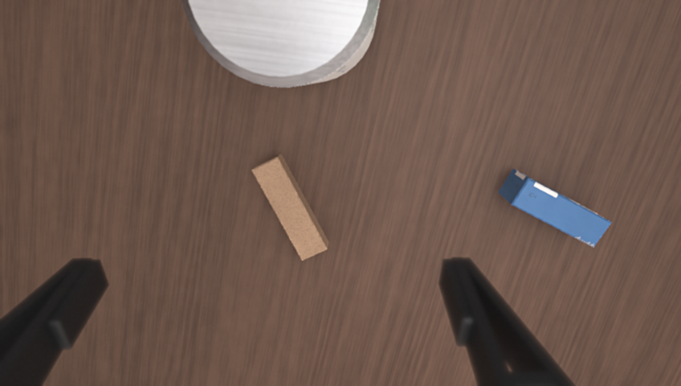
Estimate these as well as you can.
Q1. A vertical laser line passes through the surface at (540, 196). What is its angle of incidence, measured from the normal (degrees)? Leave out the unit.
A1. 0

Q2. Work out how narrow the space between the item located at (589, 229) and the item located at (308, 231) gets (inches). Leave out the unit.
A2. 4.5

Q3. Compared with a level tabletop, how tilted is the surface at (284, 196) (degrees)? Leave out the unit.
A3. 0

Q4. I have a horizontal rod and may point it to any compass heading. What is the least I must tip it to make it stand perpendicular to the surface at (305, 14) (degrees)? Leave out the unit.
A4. 90

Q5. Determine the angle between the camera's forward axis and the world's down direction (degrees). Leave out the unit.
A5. 15

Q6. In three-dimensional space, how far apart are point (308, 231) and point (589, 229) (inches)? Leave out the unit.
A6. 6.6

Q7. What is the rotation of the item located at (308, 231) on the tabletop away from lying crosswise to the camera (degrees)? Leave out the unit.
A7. 63

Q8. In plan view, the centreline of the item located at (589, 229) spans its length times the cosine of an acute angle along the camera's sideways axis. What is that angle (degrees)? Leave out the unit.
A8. 27

